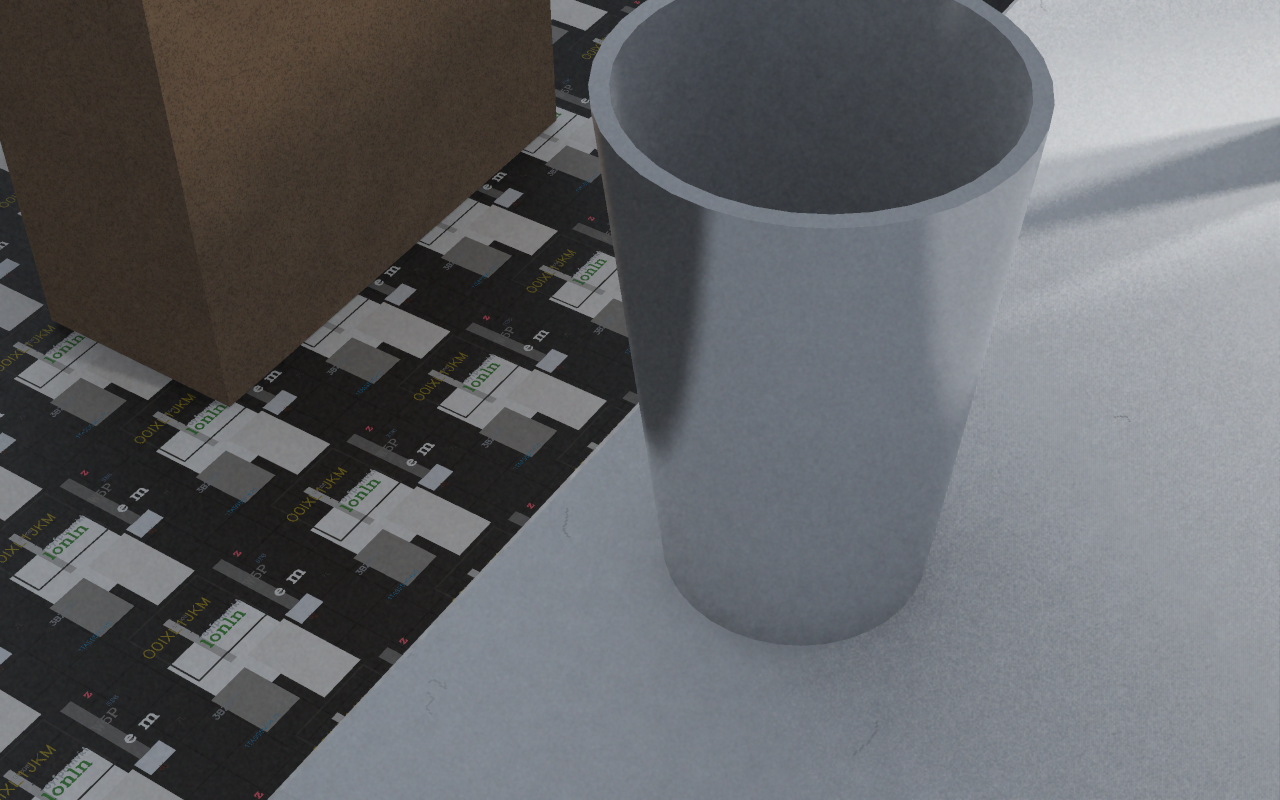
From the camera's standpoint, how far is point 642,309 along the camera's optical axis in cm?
29.9

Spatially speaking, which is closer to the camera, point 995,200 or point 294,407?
point 995,200

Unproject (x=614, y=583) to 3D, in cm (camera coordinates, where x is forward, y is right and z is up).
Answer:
(35.1, -0.4, -3.2)

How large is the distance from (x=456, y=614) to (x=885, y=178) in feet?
0.340

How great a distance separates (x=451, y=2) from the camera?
1793 mm

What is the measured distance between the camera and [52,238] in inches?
68.21

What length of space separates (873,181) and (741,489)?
58 millimetres

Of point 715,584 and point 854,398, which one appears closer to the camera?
point 854,398

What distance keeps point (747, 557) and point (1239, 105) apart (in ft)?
0.637

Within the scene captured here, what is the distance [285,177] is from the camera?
168.1 cm

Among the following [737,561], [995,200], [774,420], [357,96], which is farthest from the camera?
[357,96]

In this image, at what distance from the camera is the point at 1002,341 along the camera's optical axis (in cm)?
39.5

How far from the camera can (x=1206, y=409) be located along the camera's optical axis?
0.380 meters

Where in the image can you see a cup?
(808, 315)

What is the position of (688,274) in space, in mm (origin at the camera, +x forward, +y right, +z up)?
(282, 7, 18)

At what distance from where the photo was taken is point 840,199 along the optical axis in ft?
1.102

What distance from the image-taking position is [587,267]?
1.869 meters

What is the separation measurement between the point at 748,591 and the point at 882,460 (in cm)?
3.9
